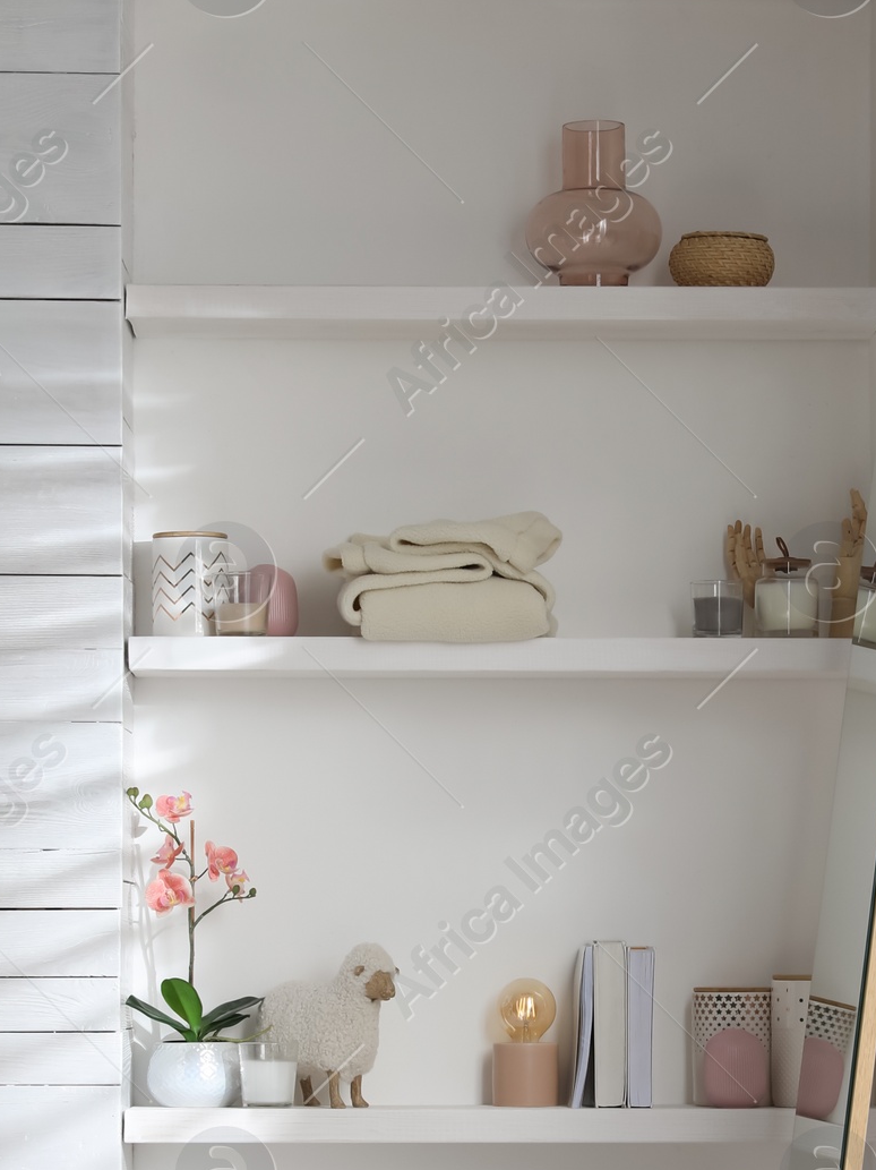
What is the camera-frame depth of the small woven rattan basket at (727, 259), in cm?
335.2
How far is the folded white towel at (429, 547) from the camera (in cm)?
328.7
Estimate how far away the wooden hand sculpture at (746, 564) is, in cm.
343.4
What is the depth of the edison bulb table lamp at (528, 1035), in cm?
338.1
